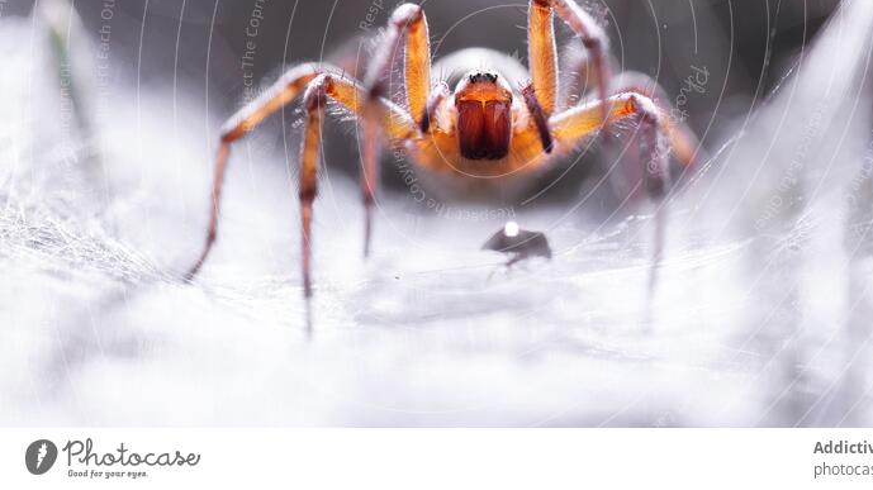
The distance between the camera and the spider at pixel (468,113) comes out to 7.4 centimeters.
